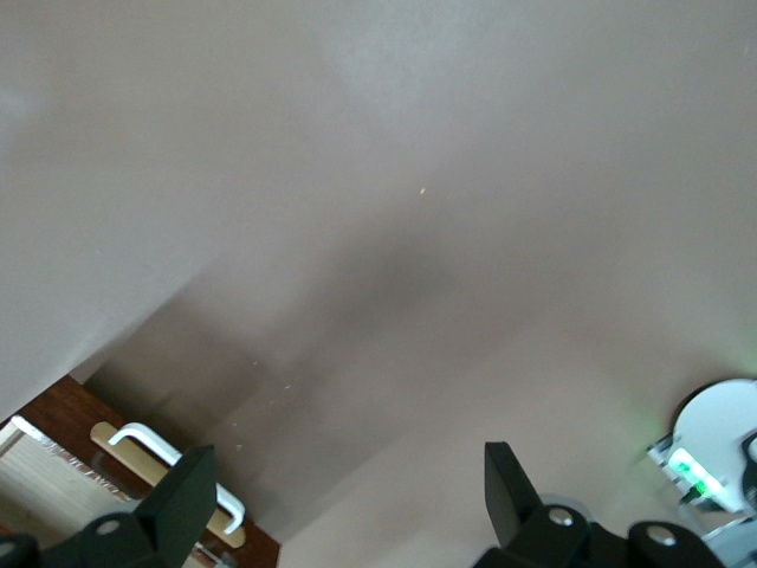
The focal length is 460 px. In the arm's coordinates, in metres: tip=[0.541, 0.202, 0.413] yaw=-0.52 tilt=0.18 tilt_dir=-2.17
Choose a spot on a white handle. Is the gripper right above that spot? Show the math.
White handle: pixel (135, 431)
Going straight down, the gripper lands at: (373, 234)
Offset right in the image ≈ -0.247 m
Offset up in the image ≈ -0.174 m
Image right, in the arm's axes = (cos(yaw), sin(yaw)) = (cos(-0.52), sin(-0.52)) = (0.868, -0.497)
Image up, in the arm's axes = (-sin(yaw), cos(yaw)) = (0.497, 0.868)
Move = offset right × image right + offset up × image up = -0.247 × (0.868, -0.497) + (-0.174) × (0.497, 0.868) = (-0.301, -0.028) m
Goal = tip + move = (0.541, 0.202) + (-0.301, -0.028) = (0.240, 0.174) m
Length of the move = √((-0.301)² + (-0.028)²) = 0.302 m
Lined up (within 0.02 m)? 0.302 ≥ 0.02, so no
